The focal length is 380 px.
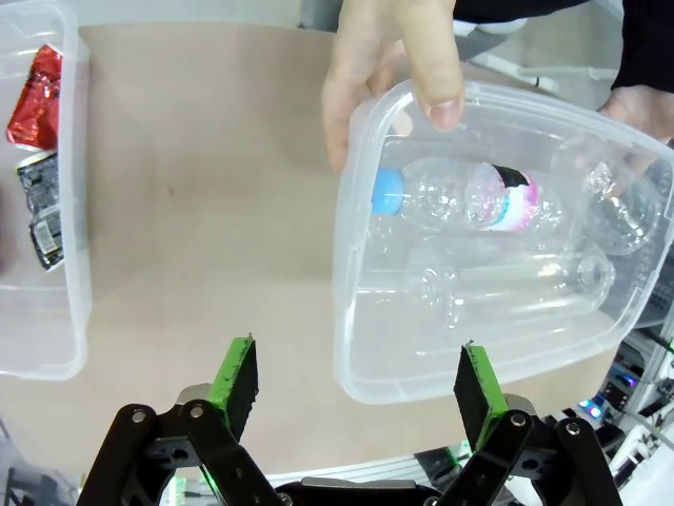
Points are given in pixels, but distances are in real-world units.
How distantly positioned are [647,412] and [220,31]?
7.121 ft

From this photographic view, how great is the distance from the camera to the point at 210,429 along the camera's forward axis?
0.290 ft

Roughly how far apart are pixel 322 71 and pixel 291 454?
0.511 metres

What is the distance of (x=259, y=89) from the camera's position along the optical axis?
343 millimetres

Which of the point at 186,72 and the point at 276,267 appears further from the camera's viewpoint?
the point at 276,267

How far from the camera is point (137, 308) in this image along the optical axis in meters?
0.383

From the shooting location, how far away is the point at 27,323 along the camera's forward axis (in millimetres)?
348

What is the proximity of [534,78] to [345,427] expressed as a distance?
1494mm

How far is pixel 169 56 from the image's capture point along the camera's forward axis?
30.7 cm

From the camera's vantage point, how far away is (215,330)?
0.418 m

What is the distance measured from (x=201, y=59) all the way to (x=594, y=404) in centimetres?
245.5

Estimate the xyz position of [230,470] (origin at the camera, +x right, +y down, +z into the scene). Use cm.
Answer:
(-2.4, 4.8, 7.5)

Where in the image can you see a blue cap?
(388, 192)

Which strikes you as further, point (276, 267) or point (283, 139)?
point (276, 267)

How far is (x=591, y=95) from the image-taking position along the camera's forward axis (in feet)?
4.560

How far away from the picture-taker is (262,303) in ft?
1.383

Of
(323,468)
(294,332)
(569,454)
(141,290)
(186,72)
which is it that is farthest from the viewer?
(323,468)

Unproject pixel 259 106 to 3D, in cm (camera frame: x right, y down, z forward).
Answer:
(-7.6, -14.8, 34.9)
